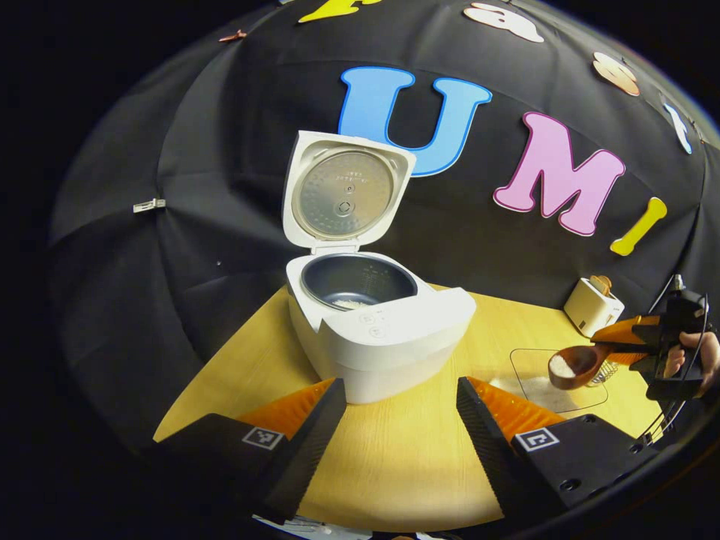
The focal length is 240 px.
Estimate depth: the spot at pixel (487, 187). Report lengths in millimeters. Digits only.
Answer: 474
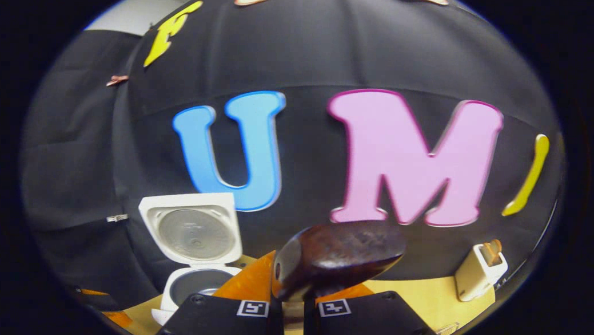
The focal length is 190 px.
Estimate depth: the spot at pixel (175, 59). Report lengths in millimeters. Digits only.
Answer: 316
